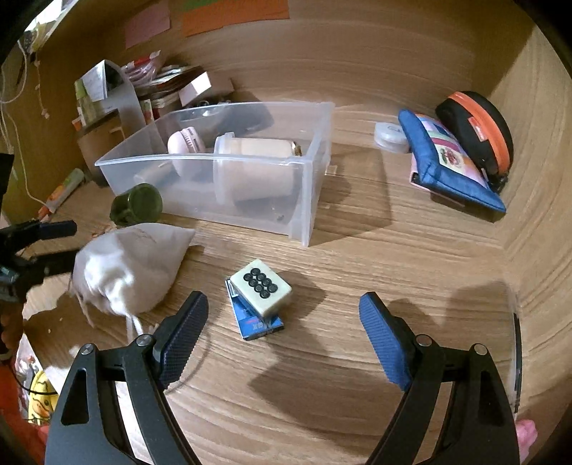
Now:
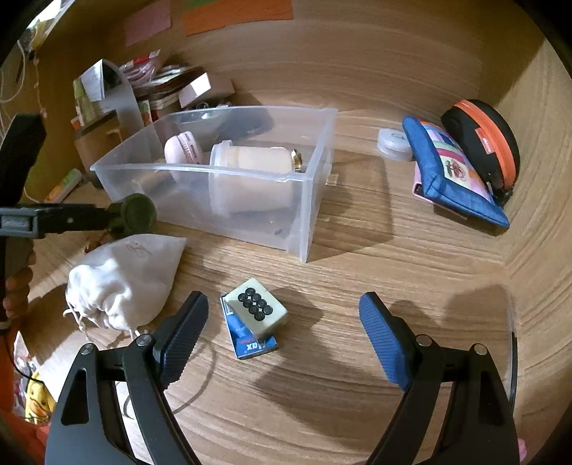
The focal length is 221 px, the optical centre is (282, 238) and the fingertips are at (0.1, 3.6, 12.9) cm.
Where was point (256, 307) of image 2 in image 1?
[262, 286]
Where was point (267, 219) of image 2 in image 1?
[270, 206]
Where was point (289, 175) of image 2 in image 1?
[290, 158]
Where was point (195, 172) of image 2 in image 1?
[199, 160]
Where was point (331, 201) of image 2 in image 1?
[330, 190]
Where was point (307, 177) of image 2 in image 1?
[307, 160]
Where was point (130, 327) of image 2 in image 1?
[131, 313]
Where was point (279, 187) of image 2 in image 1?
[281, 171]
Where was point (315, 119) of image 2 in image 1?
[313, 113]
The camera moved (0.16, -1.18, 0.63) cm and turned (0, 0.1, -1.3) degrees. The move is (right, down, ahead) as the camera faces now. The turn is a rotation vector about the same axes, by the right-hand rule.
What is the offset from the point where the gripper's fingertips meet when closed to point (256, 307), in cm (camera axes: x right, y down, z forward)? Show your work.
Match in image 1: (262, 286)
Lens distortion: too large to triangulate
Depth by eye ≈ 12.4 cm
Right of the camera ≈ -1.5 cm
Down from the camera ≈ 4.1 cm
Offset = (right, down, depth) - fingertips = (-1.5, 4.1, 12.4) - (0.1, 3.6, 12.9) = (-1.6, 0.5, -0.5) cm
Would the fingertips close on that exact spot? yes
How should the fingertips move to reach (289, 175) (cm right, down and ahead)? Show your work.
Match in image 1: (290, 158)
Lens distortion: too large to triangulate
Depth by eye ≈ 12.2 cm
Right of the camera = (x - centre x) * depth / focal length = (289 - 282) * 12.2 / 221 = 0.4 cm
Down from the camera = (y - centre y) * depth / focal length = (175 - 238) * 12.2 / 221 = -3.5 cm
Offset = (right, down, depth) - fingertips = (0.4, -3.5, 12.2) - (0.1, 3.6, 12.9) = (0.3, -7.1, -0.7) cm
Would the fingertips close on that exact spot? no
